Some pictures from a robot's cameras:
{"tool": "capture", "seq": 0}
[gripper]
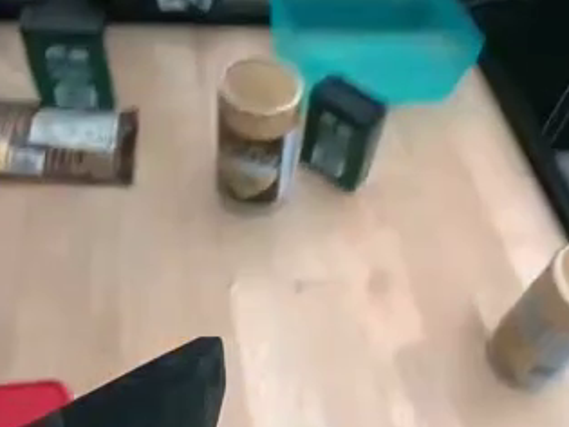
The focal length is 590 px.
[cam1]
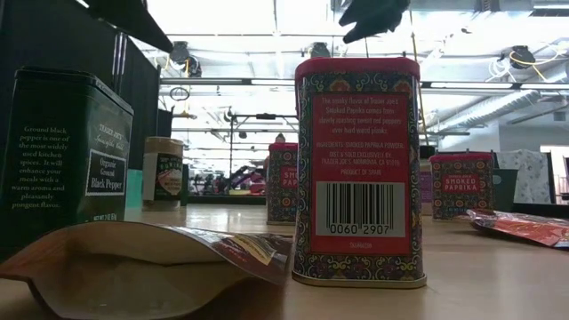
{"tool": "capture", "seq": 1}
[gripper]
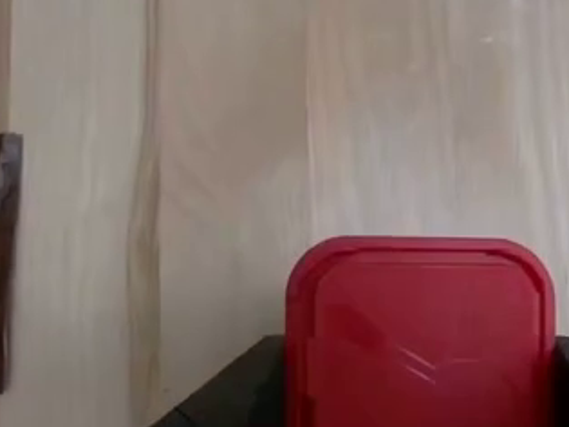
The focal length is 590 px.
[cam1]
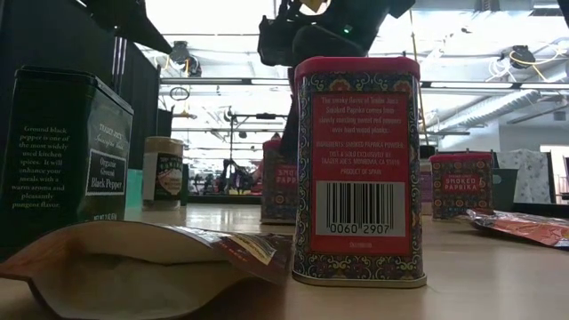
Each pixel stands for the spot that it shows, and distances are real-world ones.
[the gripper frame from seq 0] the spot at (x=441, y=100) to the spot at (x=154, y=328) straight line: 36.3 centimeters.
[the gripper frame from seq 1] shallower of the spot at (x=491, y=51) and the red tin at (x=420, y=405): The red tin at (x=420, y=405).
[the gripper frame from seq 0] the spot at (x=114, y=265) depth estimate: 44.0 centimeters.
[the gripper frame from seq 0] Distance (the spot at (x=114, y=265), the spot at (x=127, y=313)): 4.2 centimeters.
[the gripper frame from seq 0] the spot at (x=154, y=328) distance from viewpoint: 41.0 centimeters.
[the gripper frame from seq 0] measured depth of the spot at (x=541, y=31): 140.8 centimeters.
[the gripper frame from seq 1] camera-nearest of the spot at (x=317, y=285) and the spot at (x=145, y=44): The spot at (x=317, y=285).
